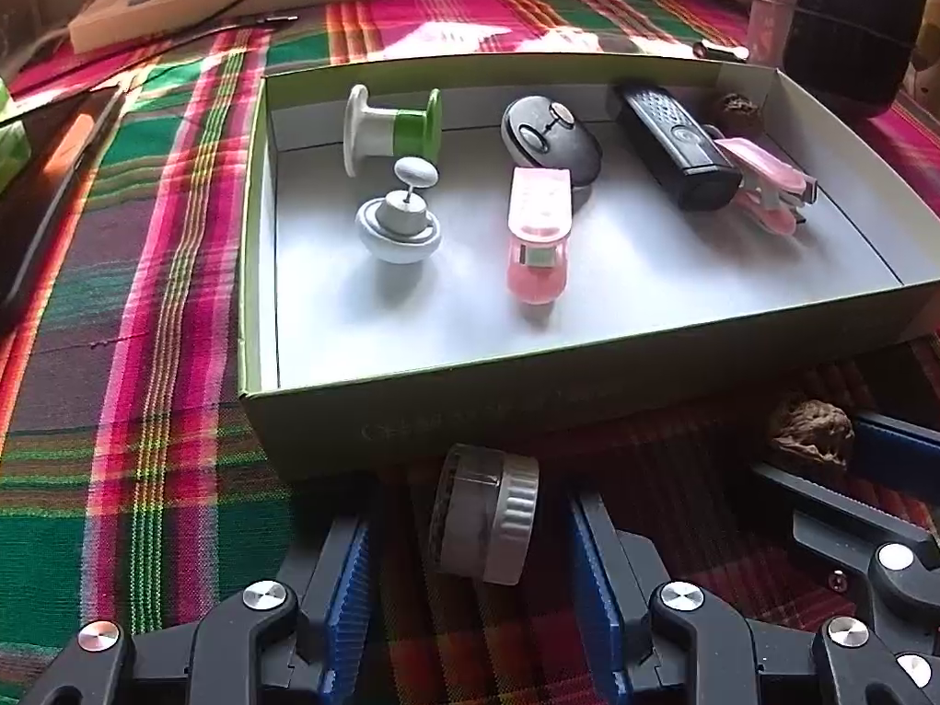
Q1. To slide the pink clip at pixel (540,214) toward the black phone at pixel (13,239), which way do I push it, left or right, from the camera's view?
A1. Left

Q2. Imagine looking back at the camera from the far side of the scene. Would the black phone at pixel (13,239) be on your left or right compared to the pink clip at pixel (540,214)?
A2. Right

